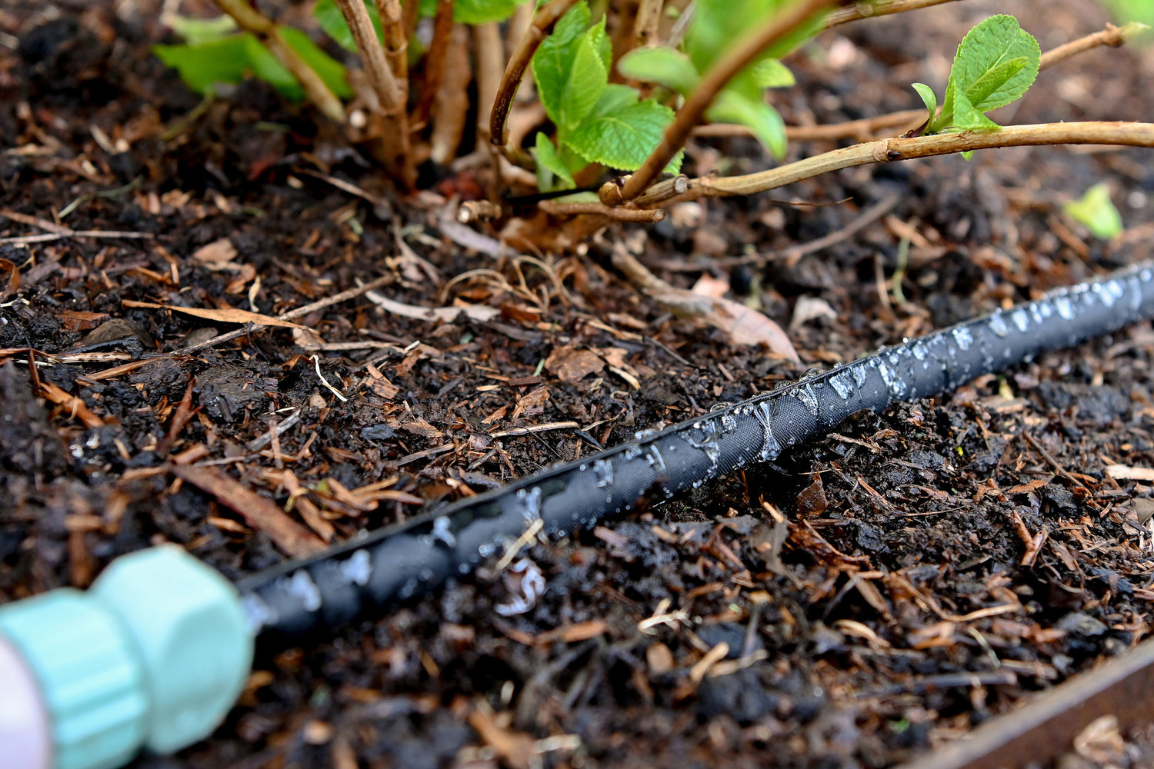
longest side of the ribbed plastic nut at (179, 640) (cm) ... 4.0
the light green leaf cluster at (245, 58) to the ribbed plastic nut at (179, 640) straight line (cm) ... 24.4
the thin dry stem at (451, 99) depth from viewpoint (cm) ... 40.8
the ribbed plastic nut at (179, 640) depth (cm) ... 23.7
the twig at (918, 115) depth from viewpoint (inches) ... 15.5
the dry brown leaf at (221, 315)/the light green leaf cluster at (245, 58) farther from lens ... light green leaf cluster
